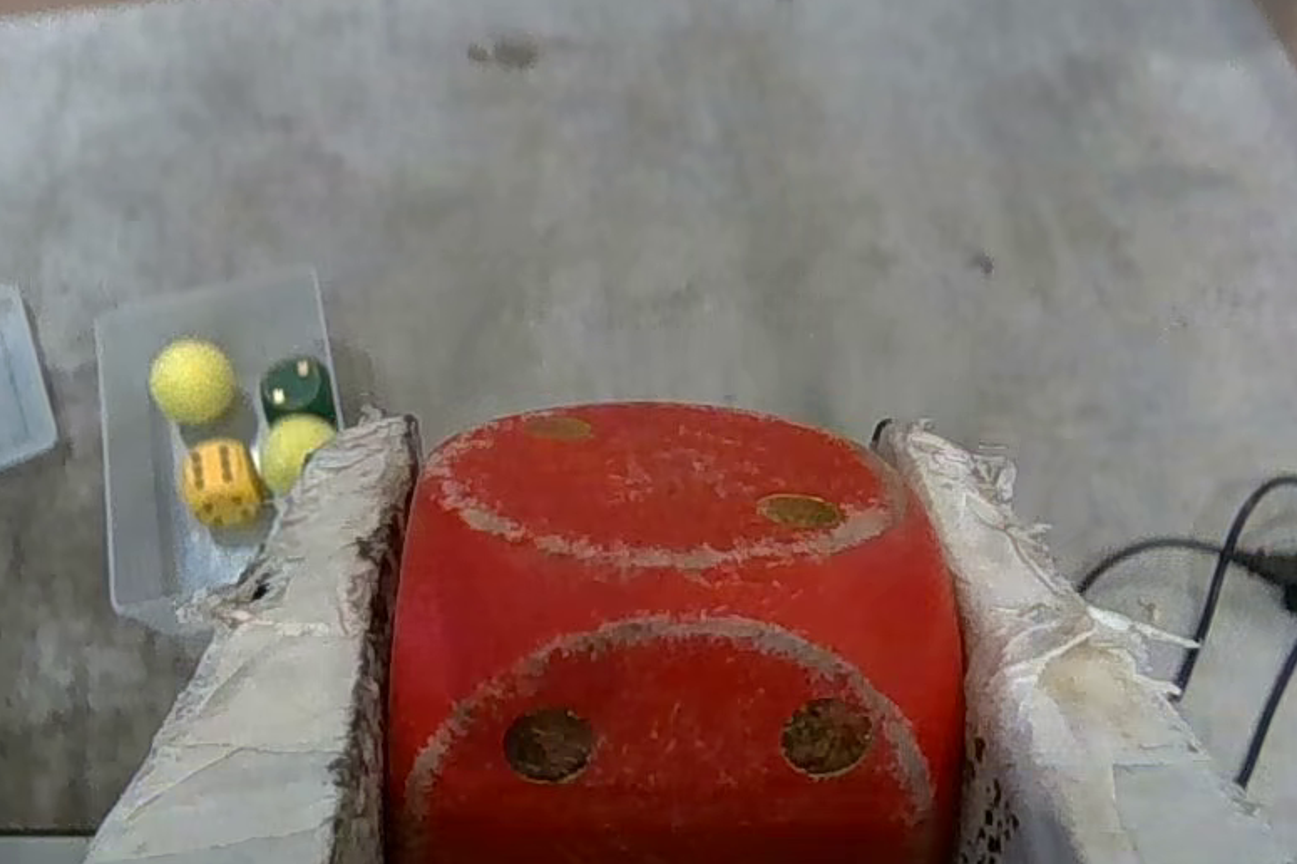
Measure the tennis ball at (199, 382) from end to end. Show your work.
Actual span ≈ 6.7 cm
Opposite edges: (149, 382), (235, 382)
Span in pixels = 235 - 149 = 86 px
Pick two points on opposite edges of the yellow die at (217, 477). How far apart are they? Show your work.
Actual span ≈ 6.6 cm
Opposite edges: (208, 441), (229, 526)
Span in pixels = √((229 - 208)² + (526 - 441)²) = 88 px
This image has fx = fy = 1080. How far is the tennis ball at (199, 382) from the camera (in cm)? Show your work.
Depth = focal length × actual span / span in pixels = 1080 × 6.7 / 86 = 84.1 cm
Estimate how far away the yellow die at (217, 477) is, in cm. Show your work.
Depth = focal length × actual span / span in pixels = 1080 × 6.6 / 88 = 81.0 cm
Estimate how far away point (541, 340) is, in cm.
90.9
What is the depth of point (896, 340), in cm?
88.8
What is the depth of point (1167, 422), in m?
0.841
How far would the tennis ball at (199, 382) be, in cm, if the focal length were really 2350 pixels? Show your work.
Depth = focal length × actual span / span in pixels = 2350 × 6.7 / 86 = 183.1 cm
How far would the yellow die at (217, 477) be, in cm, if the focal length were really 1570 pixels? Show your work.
Depth = focal length × actual span / span in pixels = 1570 × 6.6 / 88 = 117.8 cm
